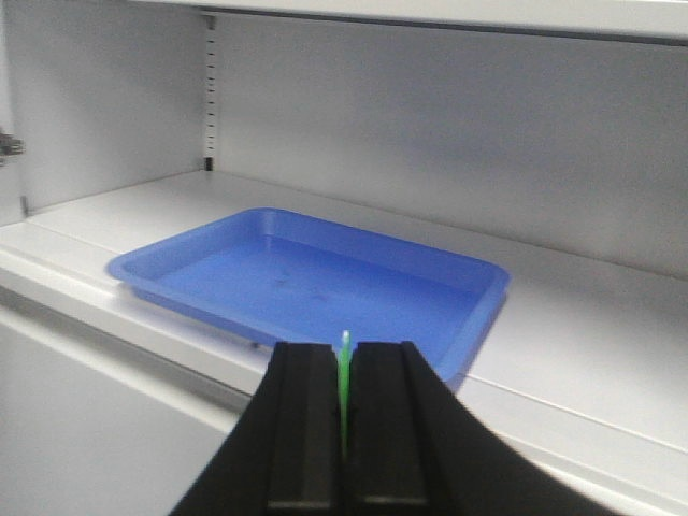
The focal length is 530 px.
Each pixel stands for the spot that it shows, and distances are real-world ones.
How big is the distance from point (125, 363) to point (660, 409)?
44.9 centimetres

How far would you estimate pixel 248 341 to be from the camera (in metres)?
0.449

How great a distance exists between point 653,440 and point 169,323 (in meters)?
0.387

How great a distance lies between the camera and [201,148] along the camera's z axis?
36.89 inches

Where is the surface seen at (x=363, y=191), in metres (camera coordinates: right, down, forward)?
(0.034, -0.076, 0.825)

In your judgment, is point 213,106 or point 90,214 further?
point 213,106

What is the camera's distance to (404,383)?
0.097 metres

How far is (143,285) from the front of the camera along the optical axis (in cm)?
45.3

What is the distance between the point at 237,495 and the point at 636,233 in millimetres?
700

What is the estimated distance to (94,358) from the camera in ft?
1.661

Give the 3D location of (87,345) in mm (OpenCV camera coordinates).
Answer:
(-243, 100, 514)

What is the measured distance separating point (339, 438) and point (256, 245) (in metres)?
0.561

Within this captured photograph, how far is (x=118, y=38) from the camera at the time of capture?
73.4 cm

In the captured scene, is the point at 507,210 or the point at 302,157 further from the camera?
the point at 302,157

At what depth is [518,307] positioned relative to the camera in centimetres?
54.1

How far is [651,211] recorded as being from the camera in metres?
0.642

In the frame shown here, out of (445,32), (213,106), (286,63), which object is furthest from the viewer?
(213,106)

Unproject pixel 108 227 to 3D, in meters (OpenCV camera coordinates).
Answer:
(-0.287, -0.017, 0.660)

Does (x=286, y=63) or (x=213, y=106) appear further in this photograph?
(x=213, y=106)

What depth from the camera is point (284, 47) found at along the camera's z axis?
0.821m

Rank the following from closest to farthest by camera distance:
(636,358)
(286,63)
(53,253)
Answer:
(636,358) → (53,253) → (286,63)

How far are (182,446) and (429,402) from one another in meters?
0.428

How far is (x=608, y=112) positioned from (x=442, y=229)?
0.250 m
